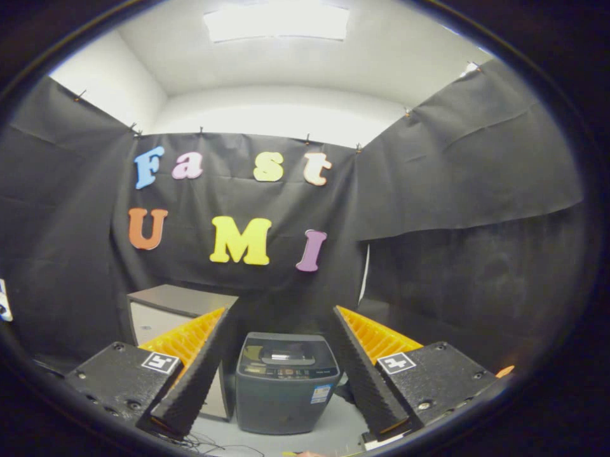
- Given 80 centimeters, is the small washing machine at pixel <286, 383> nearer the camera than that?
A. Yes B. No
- A. Yes
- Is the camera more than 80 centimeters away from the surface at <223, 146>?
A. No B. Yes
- B. Yes
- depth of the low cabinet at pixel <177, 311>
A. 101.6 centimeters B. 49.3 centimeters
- B. 49.3 centimeters
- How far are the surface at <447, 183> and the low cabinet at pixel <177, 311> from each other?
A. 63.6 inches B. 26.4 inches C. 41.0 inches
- C. 41.0 inches
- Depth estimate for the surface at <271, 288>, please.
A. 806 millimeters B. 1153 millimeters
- B. 1153 millimeters
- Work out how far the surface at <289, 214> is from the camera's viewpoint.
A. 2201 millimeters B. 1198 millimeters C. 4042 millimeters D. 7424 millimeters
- B. 1198 millimeters
